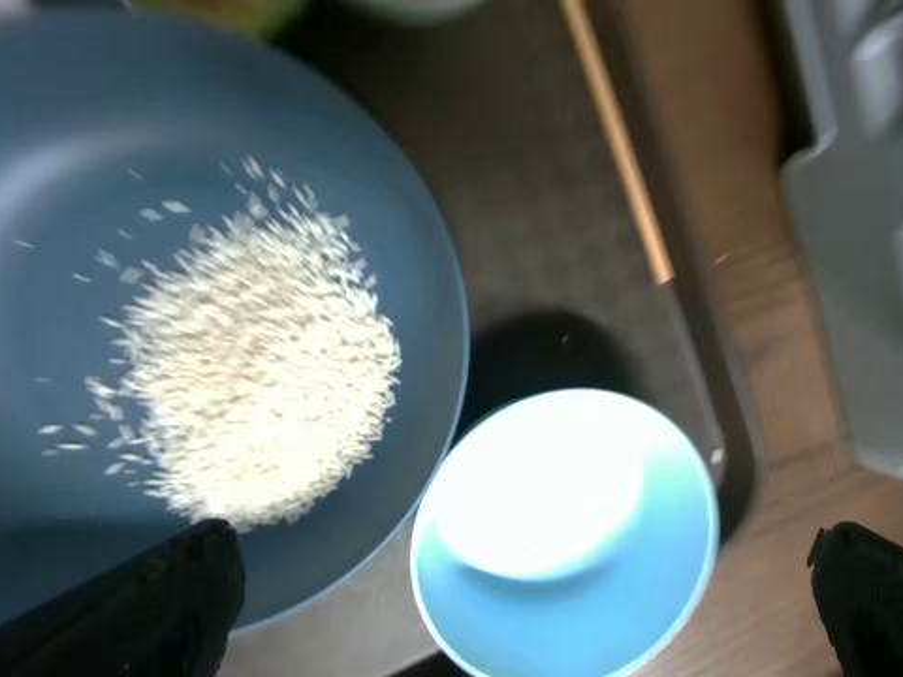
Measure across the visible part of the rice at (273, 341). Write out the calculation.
Real span ≈ 11.7 cm
Opposite edges: (145, 470), (360, 256)
Span in the image = √((360 - 145)² + (470 - 256)²) = 303 px
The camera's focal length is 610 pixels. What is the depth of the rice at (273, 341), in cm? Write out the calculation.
Distance from the camera = focal length · real span / span in the image = 610 · 11.7 / 303 = 23.6 cm
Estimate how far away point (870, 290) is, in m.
0.26
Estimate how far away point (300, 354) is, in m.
0.24
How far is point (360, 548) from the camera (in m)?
0.22
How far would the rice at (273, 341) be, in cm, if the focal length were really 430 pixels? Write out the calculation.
Distance from the camera = focal length · real span / span in the image = 430 · 11.7 / 303 = 16.6 cm
